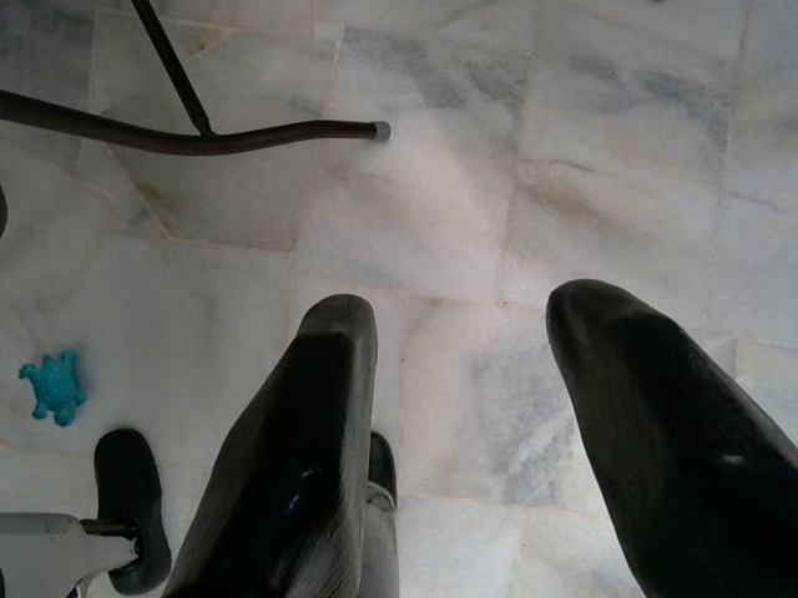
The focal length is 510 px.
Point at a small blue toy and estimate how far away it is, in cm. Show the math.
Position in the image: (54, 388)
Endpoints: (46, 354), (65, 426)
Size in pixels = √((65 − 46)² + (426 − 354)²) = 74 px
Actual size ≈ 9.4 cm
Depth = focal length × actual size ÷ size in pixels = 510 × 9.4 ÷ 74 = 64.8 cm
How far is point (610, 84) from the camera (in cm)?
71.2
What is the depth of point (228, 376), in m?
0.65
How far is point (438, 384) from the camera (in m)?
0.66
